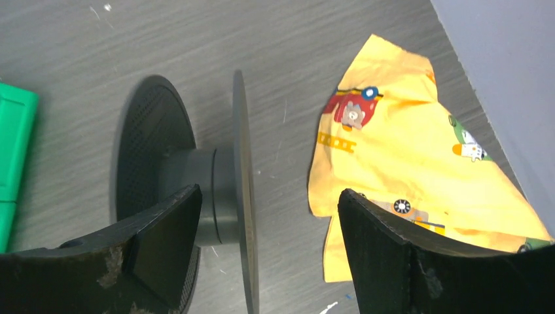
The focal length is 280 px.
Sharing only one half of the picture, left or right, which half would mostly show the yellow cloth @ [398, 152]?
right
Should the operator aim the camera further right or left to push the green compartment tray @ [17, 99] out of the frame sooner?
right
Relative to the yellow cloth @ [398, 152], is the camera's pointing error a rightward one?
no
